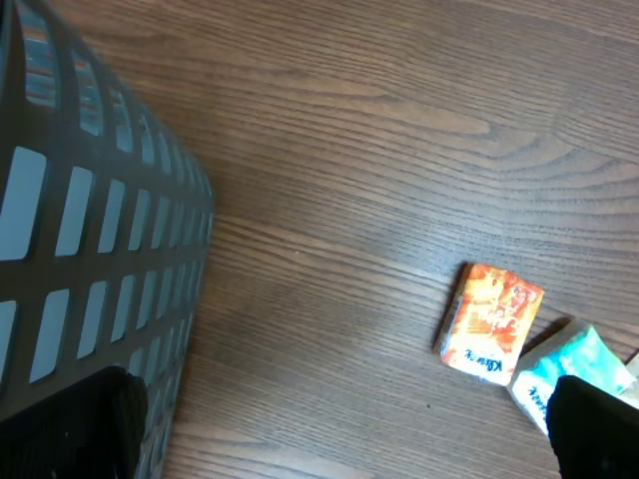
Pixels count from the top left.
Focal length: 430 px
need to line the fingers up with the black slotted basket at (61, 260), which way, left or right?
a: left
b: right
a
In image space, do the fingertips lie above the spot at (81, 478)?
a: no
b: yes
b
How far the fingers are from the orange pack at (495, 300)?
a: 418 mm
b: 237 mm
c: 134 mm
b
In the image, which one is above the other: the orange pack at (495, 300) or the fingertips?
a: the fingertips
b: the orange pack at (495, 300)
b
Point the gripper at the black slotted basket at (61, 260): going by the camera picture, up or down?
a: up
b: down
a
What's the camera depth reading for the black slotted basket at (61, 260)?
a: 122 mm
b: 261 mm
a
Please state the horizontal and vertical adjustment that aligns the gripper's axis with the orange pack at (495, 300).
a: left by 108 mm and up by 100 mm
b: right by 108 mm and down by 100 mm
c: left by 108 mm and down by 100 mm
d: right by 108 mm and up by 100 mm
b
